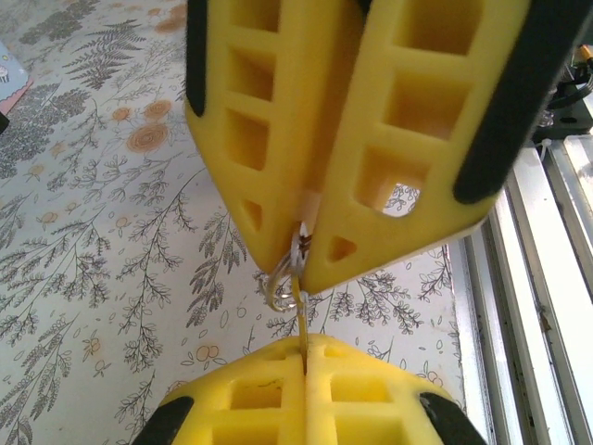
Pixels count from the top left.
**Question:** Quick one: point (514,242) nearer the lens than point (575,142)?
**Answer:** Yes

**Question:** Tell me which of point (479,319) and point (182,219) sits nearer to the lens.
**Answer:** Point (479,319)

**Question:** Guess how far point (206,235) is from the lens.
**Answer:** 261 millimeters

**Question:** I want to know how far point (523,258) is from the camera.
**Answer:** 223 millimeters

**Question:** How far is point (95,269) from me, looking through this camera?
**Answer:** 257 millimeters

